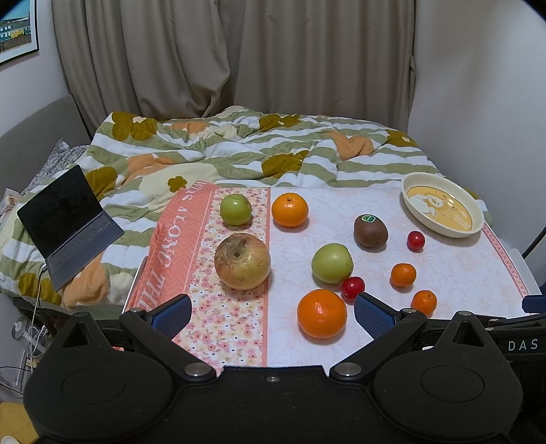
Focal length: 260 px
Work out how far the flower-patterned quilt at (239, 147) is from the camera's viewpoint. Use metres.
That's 0.978 m.
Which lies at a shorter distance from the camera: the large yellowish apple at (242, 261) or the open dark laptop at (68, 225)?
Should be the large yellowish apple.
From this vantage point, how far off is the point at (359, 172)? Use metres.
Approximately 0.923 m.
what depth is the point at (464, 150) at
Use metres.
Looks like 0.881 m.
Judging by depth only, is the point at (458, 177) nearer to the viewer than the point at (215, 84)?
Yes
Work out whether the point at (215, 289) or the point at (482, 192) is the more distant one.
The point at (482, 192) is the more distant one.
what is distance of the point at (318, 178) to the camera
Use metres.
It's about 0.792 m away.
